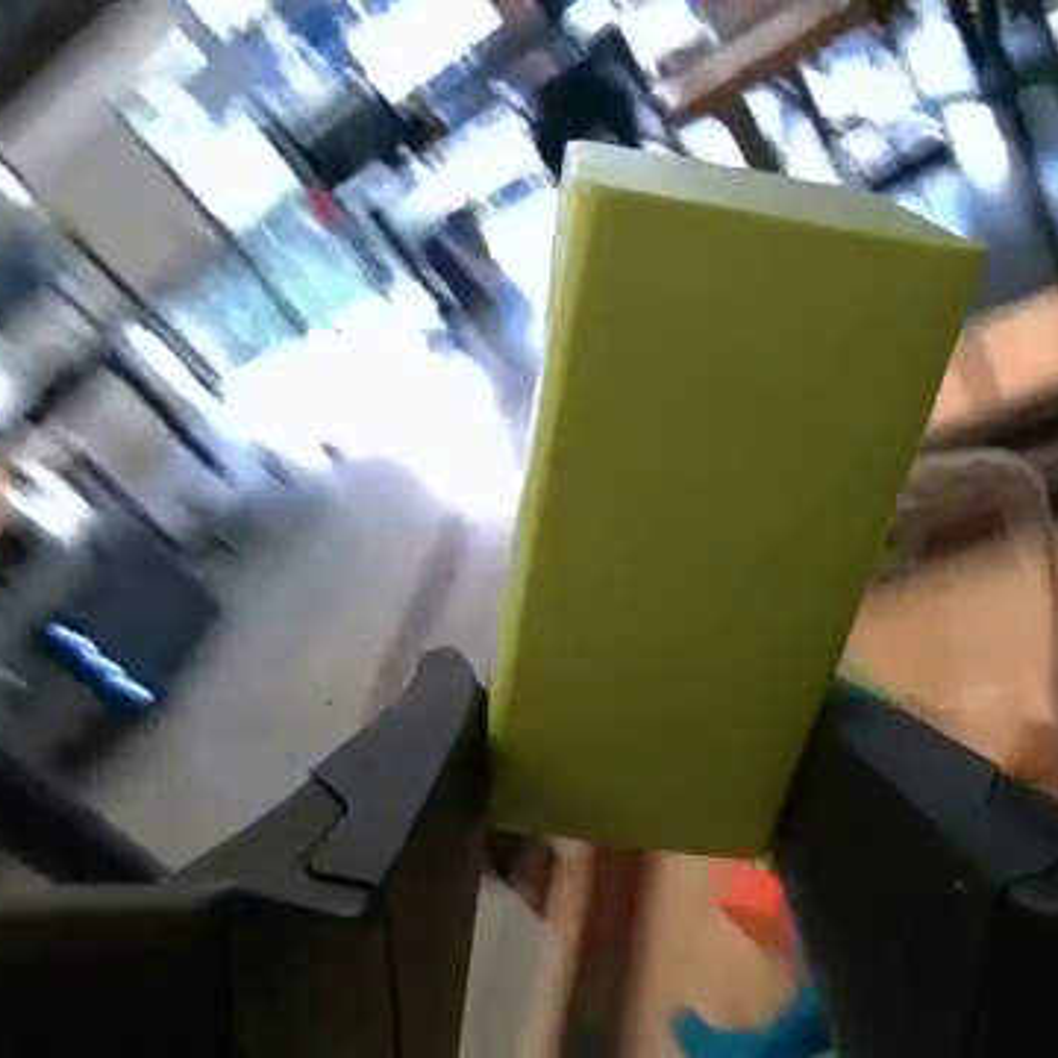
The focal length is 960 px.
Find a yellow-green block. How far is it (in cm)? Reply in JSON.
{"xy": [759, 304], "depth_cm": 7.4}
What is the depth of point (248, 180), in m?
3.992
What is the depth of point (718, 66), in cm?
149.5
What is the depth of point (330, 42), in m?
3.740
